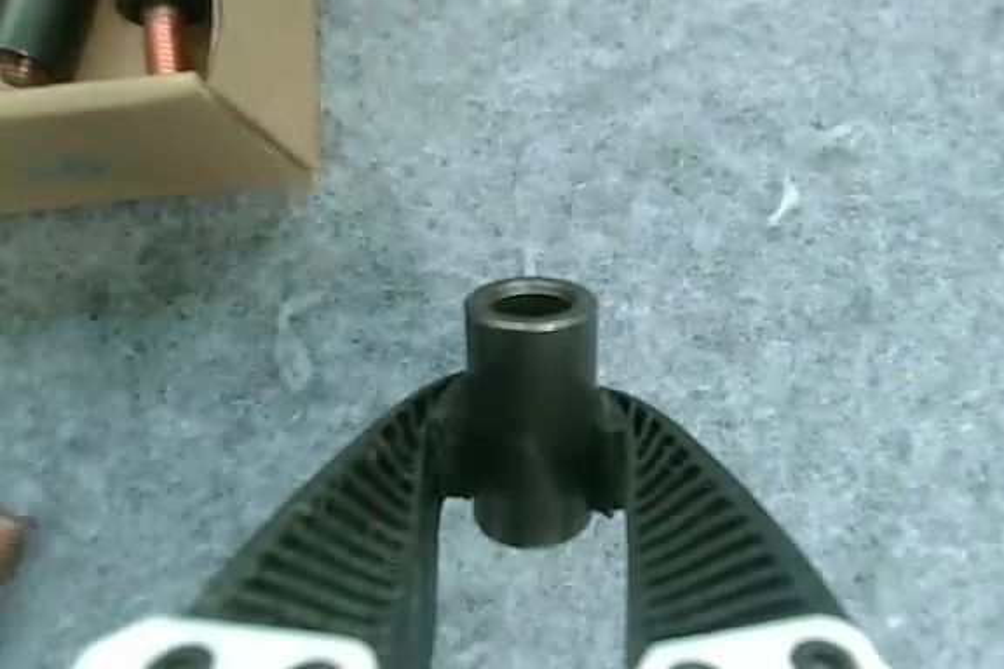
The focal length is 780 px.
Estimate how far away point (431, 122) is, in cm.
18.1
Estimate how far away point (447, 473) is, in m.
0.11
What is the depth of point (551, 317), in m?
0.11
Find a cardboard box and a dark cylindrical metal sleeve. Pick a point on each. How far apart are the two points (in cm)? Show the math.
Cardboard box: at (117, 133), depth ≈ 14.1 cm
Dark cylindrical metal sleeve: at (532, 398), depth ≈ 10.7 cm
Difference across the image ≈ 8.6 cm
Depth difference = 14.1 - 10.7 = 3.4 cm
Distance = sqrt(difference across the image^2 + depth difference^2) = sqrt(8.6^2 + 3.4^2) = 9.2 cm
